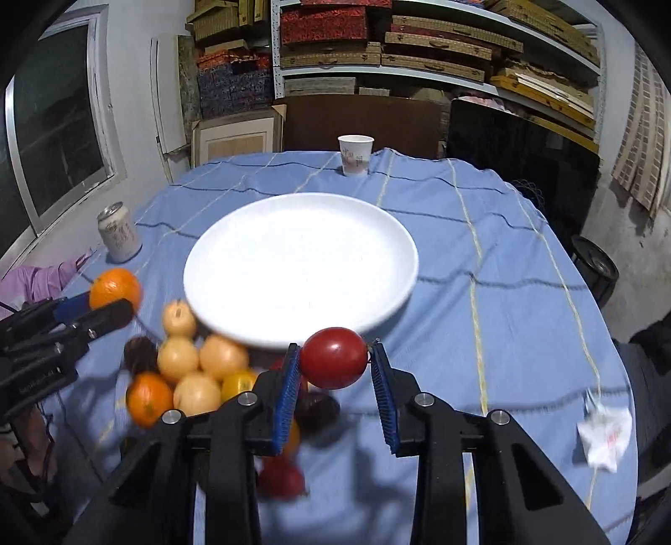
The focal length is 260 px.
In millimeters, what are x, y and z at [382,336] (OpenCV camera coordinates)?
(42, 47, 232)

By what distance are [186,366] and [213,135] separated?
157.1cm

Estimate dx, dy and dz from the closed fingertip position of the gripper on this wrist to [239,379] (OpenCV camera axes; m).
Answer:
(-0.070, 0.029, 0.035)

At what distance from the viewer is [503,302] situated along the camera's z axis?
0.831ft

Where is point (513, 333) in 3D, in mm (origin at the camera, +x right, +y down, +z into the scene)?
(183, 50, 219)

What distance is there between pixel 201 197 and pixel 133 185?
3.554 ft

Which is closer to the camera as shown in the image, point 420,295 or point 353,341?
point 353,341

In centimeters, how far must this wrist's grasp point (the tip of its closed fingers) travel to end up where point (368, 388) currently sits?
7.8

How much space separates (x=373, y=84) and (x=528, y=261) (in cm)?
128.6

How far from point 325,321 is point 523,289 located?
247 mm

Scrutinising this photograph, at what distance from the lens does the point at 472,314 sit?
246 mm

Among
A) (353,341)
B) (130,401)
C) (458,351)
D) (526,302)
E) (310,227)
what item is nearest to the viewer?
(353,341)

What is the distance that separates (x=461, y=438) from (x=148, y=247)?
471mm

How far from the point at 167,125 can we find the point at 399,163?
1.452 meters

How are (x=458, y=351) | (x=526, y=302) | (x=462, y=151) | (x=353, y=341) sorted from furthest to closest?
1. (x=462, y=151)
2. (x=526, y=302)
3. (x=458, y=351)
4. (x=353, y=341)

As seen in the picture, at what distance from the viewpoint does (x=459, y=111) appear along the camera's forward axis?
3.005 ft

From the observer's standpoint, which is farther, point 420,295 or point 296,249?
point 296,249

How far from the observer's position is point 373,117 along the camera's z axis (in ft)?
3.630

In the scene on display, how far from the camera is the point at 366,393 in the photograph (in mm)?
187

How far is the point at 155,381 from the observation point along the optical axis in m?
0.156

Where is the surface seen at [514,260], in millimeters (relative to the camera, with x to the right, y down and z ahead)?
(253, -37, 305)

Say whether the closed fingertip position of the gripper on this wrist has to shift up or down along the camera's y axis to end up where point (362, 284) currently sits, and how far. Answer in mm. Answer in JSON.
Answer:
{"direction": "up", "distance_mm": 37}

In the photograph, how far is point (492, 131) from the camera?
0.918 meters

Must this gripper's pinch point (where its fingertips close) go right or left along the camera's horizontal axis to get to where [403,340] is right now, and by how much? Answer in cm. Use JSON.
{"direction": "right", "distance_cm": 5.8}

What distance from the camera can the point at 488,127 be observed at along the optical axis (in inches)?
35.91

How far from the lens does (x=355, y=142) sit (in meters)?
0.452

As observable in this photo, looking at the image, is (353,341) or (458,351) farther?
(458,351)
